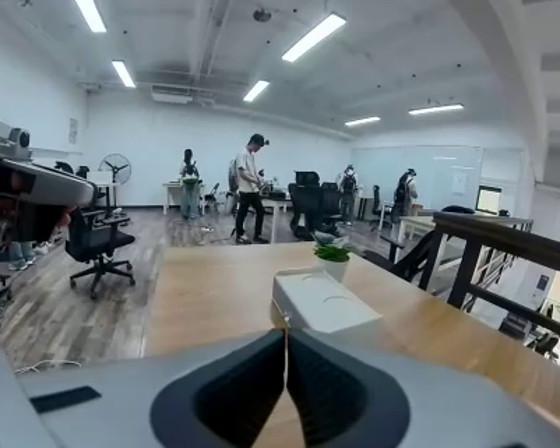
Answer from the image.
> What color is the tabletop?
The tabletop is light wood brown.
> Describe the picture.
A wide view over a gripper's dark fingers shows a wooden table holding a white box and a small potted plant, with several people standing at desks in a large white office behind it.
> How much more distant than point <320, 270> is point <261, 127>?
5.02 meters
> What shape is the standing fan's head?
Round.
